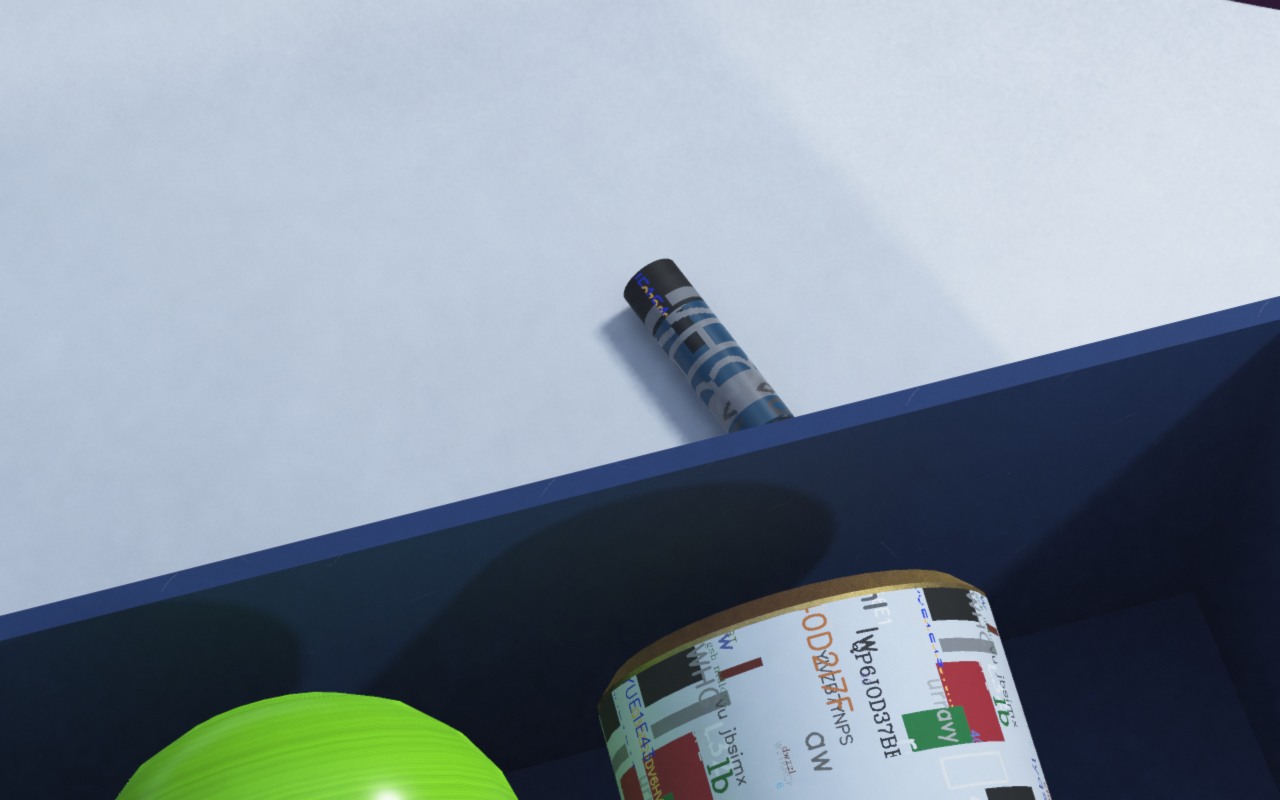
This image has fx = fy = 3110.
Q1. Guess how far the battery at (702, 348) is from the lens. Report lengths in centimetres. Round it. Tell me briefly.
A1. Somewhere near 70 cm.

Q2. Point (421, 590): less than 40 cm from camera?
A2. No.

Q3. Point (1222, 449) closer than point (628, 206)?
A3. Yes.

